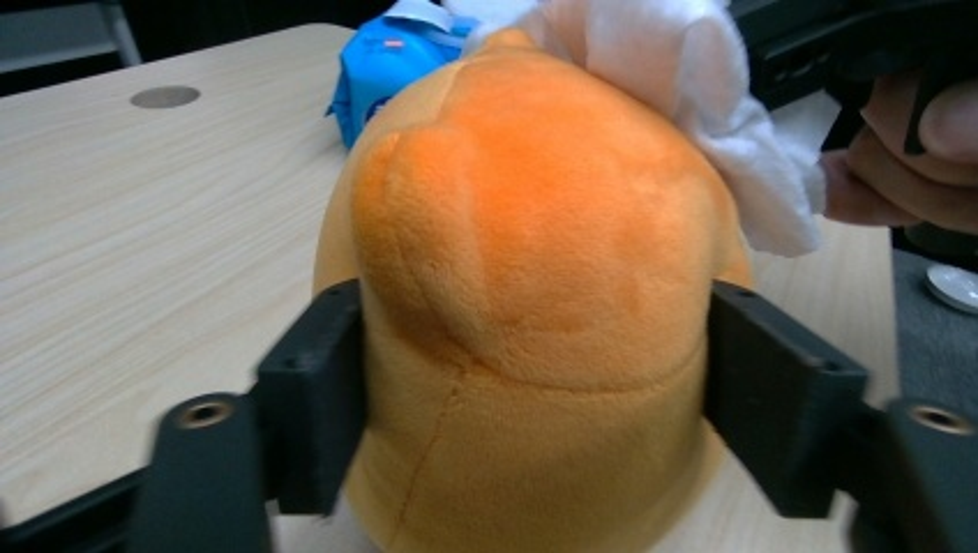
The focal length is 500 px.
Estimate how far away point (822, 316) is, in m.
0.251
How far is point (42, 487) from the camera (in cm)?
16.2
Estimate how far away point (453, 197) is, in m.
0.070
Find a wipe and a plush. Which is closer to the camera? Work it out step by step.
Wipe: pixel (660, 47), depth ≈ 9.3 cm
Plush: pixel (531, 226), depth ≈ 7.0 cm
Depths: 7.0 < 9.3
Closer: plush
